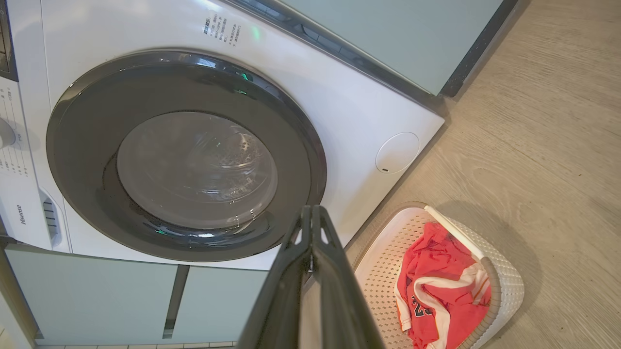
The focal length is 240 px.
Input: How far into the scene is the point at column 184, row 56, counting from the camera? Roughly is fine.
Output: 33 centimetres
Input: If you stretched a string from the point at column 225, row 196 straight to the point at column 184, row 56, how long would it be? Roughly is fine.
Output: 31 centimetres
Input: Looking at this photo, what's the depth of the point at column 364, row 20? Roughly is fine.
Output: 39 centimetres
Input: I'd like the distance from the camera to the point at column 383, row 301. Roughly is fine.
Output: 53 centimetres
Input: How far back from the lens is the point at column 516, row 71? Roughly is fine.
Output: 45 centimetres
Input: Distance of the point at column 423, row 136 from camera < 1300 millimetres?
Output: yes
